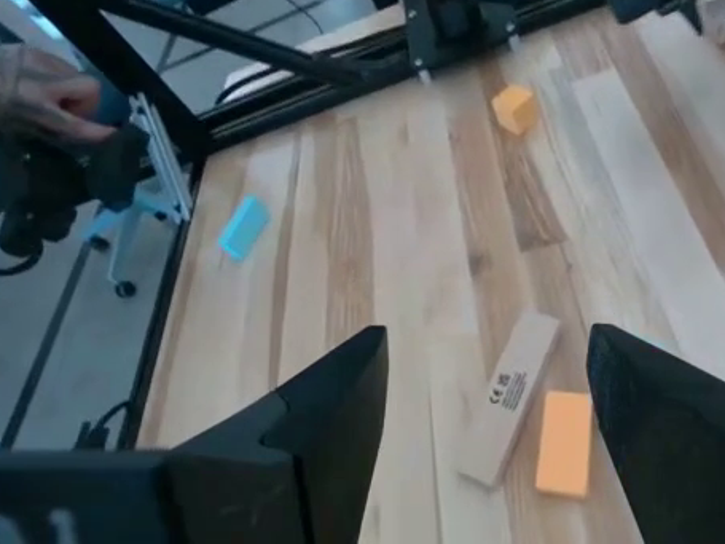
From the lens, the orange block at (563, 444) is about thirteen inches away.
Between the long tan block at (507, 393) and the orange block at (563, 444), the distance is two inches.
